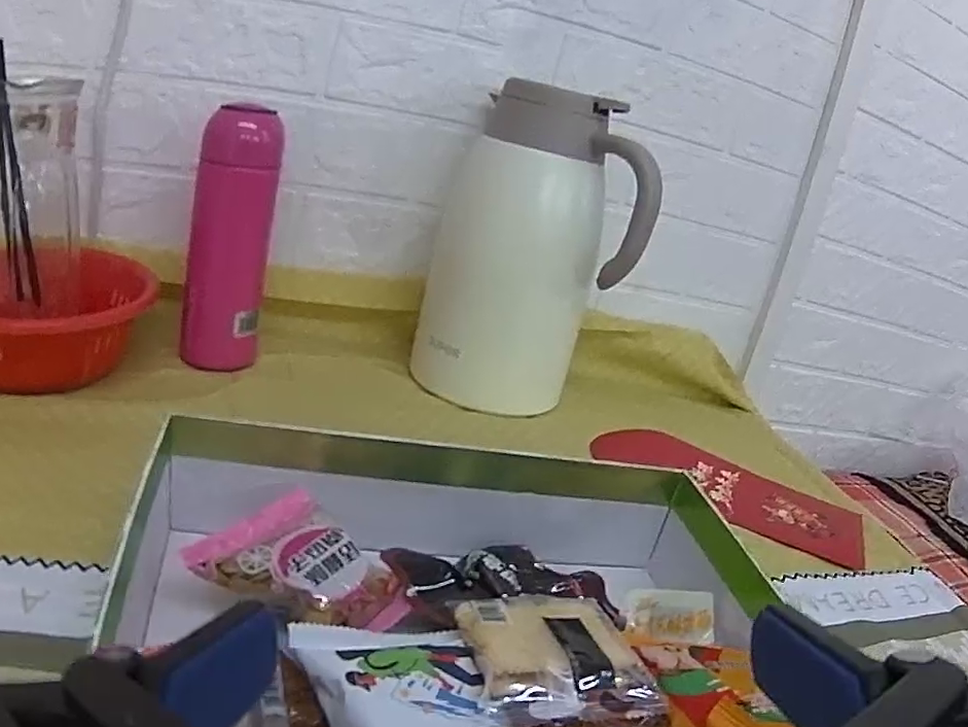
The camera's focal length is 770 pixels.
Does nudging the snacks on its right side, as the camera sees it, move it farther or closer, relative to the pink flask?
Closer.
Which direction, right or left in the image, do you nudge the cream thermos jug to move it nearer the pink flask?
Left.
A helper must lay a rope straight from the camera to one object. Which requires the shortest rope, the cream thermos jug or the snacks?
The snacks.
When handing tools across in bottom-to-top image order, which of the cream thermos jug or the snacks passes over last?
The cream thermos jug.
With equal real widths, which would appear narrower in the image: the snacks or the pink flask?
The pink flask.
